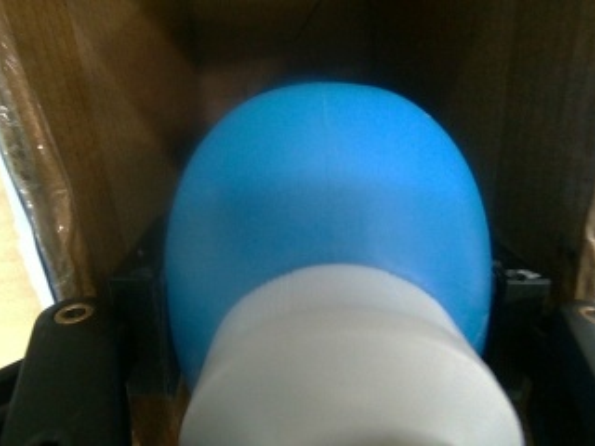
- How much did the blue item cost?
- I can't tell its price from the photo.
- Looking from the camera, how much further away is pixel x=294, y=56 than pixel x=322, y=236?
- Taking pixel x=322, y=236 as the reference, pixel x=294, y=56 is farther away by 14.4 cm.
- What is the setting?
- It looks like the inside of a brown cardboard box.
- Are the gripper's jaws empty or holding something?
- They appear to be holding something between them.
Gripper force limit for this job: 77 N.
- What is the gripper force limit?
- The gripper force limit is 77 N.
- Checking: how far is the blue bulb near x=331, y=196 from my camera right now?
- The camera sees the blue bulb near x=331, y=196 at a depth of 6.9 cm.
